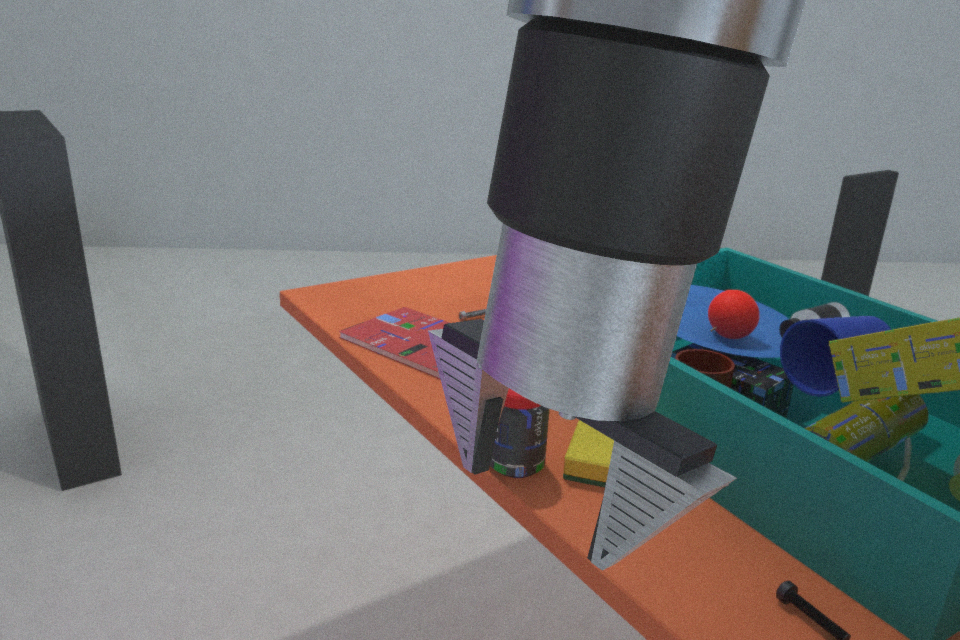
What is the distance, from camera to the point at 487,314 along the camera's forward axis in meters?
0.222

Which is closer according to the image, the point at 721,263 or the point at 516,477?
the point at 516,477

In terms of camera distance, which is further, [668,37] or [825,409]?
[825,409]

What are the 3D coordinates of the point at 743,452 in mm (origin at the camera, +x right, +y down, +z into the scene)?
(256, 129, 733)

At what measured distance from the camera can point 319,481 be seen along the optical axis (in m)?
2.129

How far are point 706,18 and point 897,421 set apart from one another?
778mm

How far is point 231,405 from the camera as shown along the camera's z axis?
2513 millimetres

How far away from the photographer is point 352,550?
186.3 cm

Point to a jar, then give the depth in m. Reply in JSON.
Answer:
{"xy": [520, 437], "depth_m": 0.779}

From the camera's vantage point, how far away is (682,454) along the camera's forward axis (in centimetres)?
19.3

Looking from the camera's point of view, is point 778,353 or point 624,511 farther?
point 778,353

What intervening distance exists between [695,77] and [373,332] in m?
0.980

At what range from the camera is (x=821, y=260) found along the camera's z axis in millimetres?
4298

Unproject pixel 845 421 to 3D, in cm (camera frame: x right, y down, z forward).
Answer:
(38.8, 10.8, 80.0)

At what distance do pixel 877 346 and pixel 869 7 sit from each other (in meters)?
3.793

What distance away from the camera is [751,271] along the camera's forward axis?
1.171 meters

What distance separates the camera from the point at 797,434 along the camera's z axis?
2.213 ft

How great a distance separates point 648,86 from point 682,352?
0.771 meters
